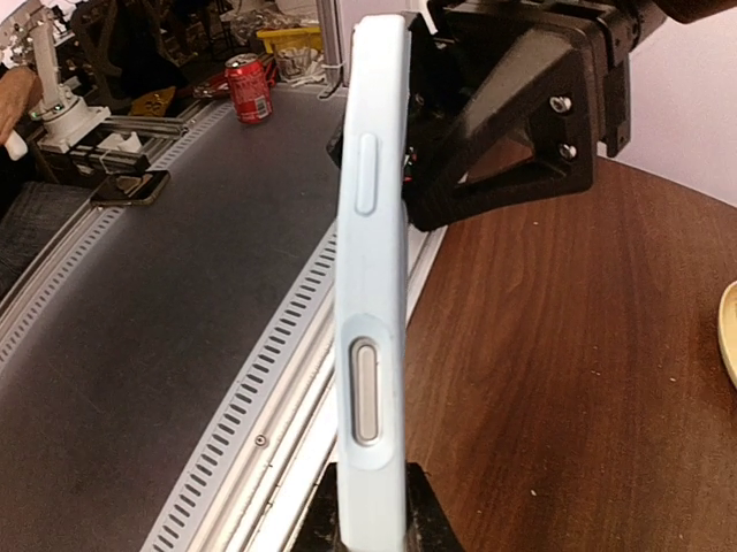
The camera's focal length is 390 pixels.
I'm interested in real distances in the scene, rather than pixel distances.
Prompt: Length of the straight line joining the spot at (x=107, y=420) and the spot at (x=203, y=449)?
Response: That's roughly 12.0 centimeters.

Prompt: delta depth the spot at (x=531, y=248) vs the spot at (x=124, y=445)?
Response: Approximately 12.5 centimeters.

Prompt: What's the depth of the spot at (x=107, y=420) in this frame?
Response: Approximately 31.5 centimeters.

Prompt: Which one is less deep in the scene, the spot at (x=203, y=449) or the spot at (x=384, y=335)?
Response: The spot at (x=384, y=335) is closest.

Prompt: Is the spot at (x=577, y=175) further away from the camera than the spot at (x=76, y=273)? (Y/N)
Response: N.

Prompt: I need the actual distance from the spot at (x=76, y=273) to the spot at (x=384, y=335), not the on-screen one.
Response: Close to 56.2 centimeters.

